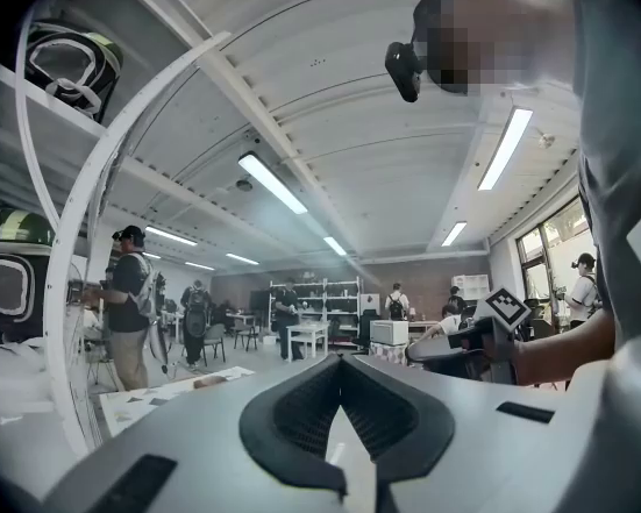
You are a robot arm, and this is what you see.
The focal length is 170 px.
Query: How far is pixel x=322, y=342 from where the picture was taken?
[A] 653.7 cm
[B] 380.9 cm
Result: [B]
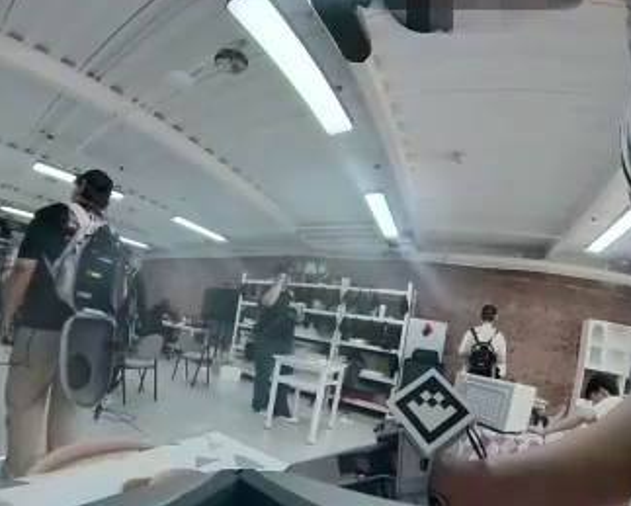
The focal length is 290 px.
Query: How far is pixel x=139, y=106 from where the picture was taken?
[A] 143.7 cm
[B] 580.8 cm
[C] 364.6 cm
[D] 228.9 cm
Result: [D]
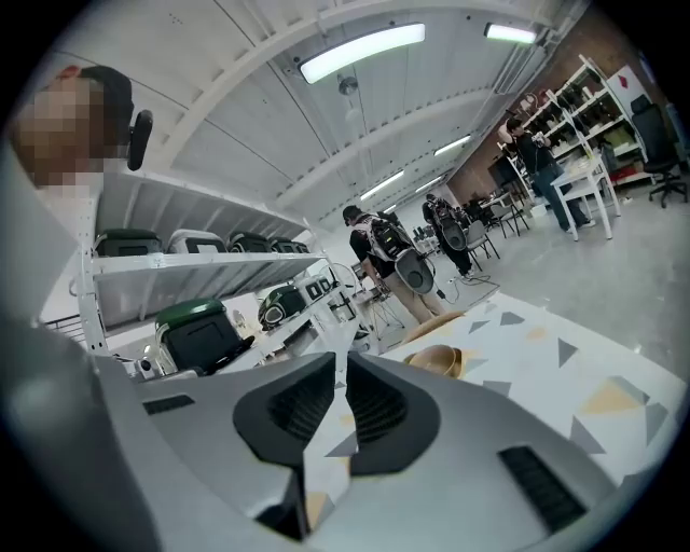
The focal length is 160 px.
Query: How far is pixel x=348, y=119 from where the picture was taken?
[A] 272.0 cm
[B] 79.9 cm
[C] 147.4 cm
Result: [C]
